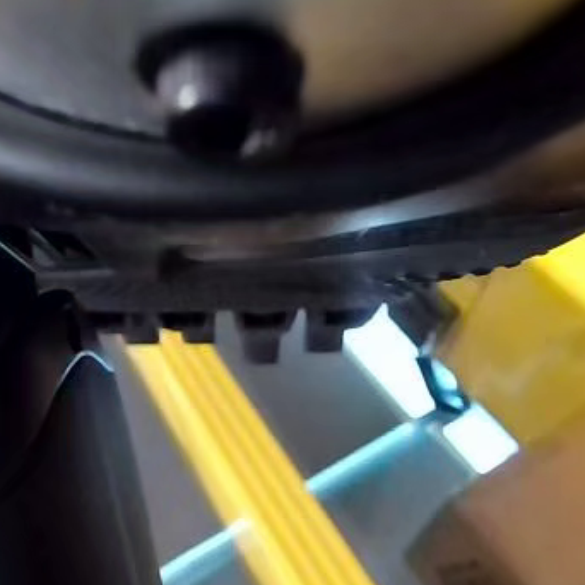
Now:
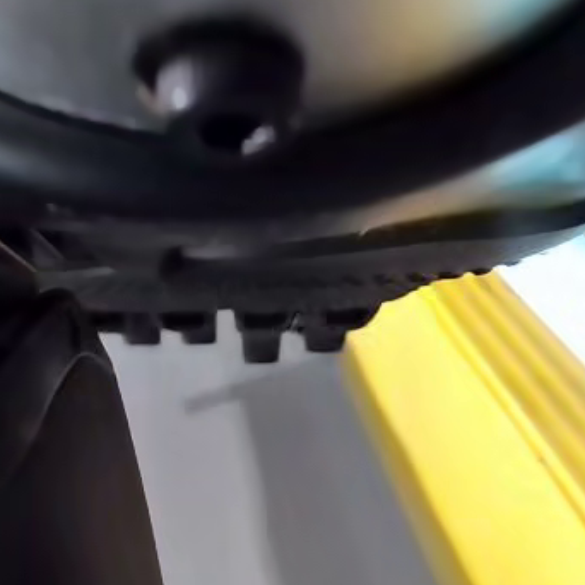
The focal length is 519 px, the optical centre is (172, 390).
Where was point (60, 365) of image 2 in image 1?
on the gripper
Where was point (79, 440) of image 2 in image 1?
on the gripper
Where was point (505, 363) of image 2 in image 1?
hidden
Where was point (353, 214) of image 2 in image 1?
on the gripper
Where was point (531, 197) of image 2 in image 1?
on the gripper
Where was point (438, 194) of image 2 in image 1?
on the gripper
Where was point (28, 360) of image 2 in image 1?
on the gripper
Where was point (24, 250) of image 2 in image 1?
on the gripper
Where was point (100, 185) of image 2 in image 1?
on the gripper
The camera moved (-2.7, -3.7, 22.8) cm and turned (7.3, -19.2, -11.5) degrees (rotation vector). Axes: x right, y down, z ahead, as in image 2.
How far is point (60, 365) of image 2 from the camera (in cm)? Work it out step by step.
Match in image 1: it moves with the camera, so can't triangulate
Depth ≈ 6.9 cm
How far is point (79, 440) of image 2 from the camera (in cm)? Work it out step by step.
Match in image 1: it moves with the camera, so can't triangulate
Depth ≈ 7.0 cm
